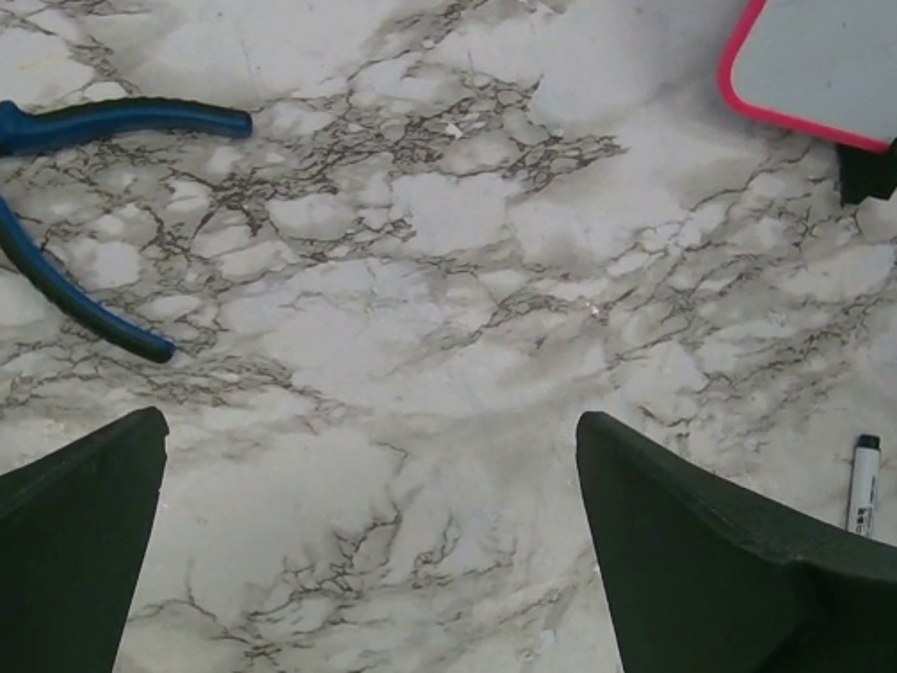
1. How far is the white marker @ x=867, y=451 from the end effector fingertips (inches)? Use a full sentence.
From the fingertips, the distance to the white marker @ x=867, y=451 comes to 12.9 inches.
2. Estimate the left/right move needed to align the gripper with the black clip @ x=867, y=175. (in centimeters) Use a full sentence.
Compared with the fingertips, the black clip @ x=867, y=175 sits off to the side by 25.2 centimeters right.
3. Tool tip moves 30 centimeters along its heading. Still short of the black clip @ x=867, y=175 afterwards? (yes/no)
no
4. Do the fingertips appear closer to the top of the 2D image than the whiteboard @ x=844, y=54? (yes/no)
No.
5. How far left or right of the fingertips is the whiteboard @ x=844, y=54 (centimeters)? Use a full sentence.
Laterally, the whiteboard @ x=844, y=54 lies away from the gripper tips by 21.8 centimeters right.
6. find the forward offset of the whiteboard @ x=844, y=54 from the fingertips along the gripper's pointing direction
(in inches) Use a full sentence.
Looking down the gripper's axis, the fingertips are behind the whiteboard @ x=844, y=54 by 9.2 inches.
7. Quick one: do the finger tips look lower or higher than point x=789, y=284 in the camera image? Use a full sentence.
In the camera image, the finger tips appear lower than point x=789, y=284.
